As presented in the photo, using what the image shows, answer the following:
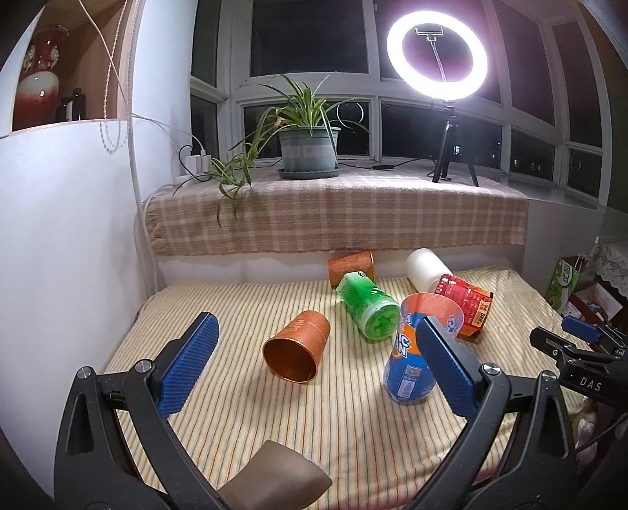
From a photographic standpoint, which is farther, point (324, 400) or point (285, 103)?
point (285, 103)

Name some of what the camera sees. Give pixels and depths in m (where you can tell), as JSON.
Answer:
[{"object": "green cup", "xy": [367, 310], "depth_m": 0.317}, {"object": "copper cup", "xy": [296, 351]}]

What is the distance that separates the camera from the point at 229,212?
0.45 m

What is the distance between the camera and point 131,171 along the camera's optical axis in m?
0.40

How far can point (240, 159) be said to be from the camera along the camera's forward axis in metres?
0.38

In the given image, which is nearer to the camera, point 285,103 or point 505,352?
point 505,352

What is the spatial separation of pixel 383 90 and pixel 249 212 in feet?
3.25

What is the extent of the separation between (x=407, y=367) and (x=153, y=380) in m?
0.22

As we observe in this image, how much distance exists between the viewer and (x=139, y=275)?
0.44 metres

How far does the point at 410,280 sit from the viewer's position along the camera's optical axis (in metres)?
0.45

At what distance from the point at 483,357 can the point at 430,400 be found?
4.66 inches

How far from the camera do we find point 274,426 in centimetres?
21.2

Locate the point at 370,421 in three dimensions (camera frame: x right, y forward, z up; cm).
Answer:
(6.2, 21.2, -19.1)

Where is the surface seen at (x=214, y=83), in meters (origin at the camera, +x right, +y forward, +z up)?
(-0.474, 0.876, 0.783)

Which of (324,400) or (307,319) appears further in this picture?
(307,319)

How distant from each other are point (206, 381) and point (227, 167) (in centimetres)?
34.7

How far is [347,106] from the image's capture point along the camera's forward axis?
3.401ft

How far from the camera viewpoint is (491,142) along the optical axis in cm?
107.3
